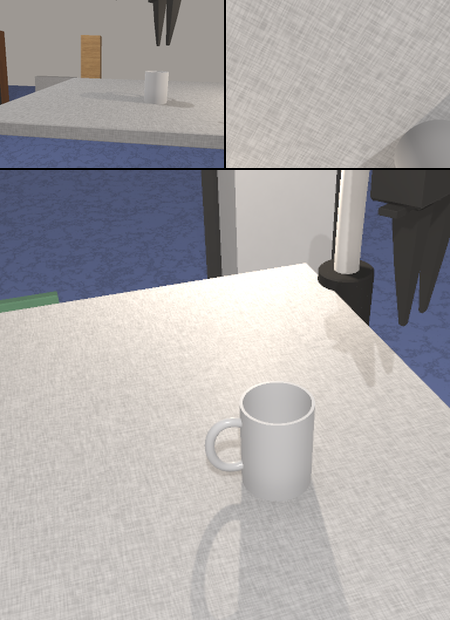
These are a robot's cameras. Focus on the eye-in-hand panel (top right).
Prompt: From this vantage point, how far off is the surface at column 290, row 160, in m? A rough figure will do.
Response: 0.31 m.

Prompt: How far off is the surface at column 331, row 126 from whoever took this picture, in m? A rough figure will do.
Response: 0.30 m.

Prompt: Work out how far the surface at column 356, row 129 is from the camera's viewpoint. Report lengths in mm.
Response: 300 mm.

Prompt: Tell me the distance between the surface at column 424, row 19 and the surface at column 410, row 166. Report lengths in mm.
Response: 113 mm.

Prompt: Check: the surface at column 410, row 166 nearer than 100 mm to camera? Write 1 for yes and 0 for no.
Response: 0

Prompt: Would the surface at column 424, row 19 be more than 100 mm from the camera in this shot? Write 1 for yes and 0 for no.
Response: 1

